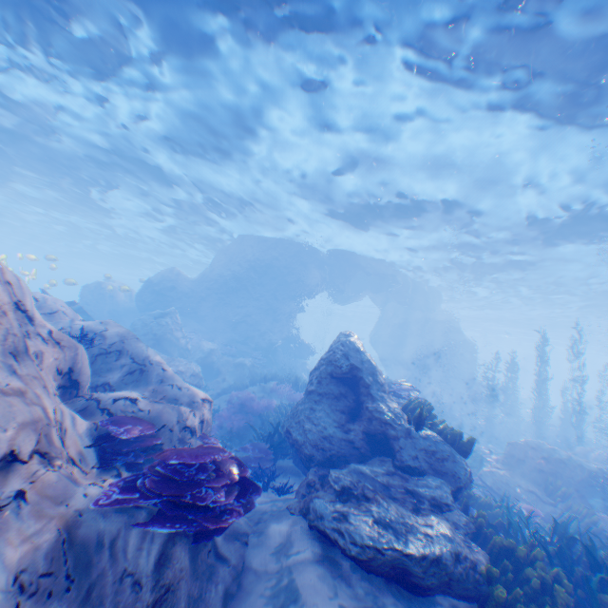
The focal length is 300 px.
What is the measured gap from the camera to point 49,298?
8.85m

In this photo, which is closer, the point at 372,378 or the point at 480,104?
the point at 372,378

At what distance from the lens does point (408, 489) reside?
235 inches

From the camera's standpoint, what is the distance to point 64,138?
53.7 feet

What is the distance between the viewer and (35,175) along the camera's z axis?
2189cm

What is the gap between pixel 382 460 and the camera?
6996mm

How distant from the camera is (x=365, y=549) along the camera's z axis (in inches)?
165

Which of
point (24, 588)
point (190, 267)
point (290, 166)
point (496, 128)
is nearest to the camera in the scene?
point (24, 588)

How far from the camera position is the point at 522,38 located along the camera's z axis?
781cm

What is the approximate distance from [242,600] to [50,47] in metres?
16.7

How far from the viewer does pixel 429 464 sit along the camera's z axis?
651 centimetres

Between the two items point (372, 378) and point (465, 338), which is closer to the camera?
point (372, 378)

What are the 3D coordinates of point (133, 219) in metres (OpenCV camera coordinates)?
(-15.56, -7.67, 27.73)

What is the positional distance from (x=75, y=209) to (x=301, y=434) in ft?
103

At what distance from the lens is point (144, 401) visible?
6.15 metres

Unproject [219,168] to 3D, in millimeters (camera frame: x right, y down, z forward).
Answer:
(-4572, -7362, 16531)

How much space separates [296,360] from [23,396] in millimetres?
23225

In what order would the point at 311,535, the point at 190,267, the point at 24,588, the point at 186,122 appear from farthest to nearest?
1. the point at 190,267
2. the point at 186,122
3. the point at 311,535
4. the point at 24,588

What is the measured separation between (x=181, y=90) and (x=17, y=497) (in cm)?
1330

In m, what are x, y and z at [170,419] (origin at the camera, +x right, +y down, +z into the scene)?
(-2.72, 2.35, 6.19)

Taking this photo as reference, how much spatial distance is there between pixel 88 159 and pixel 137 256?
27996 mm

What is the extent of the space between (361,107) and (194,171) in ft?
34.6

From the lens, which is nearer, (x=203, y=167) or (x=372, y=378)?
(x=372, y=378)
